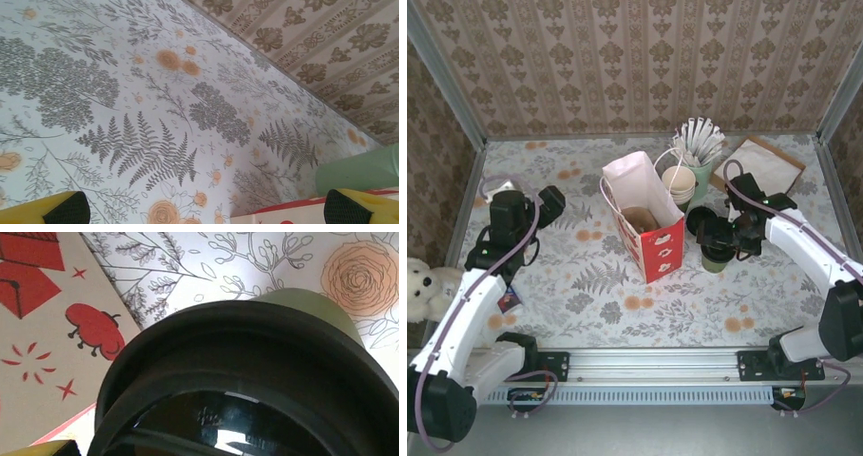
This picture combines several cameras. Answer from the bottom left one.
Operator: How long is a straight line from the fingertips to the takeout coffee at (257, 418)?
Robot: 16 millimeters
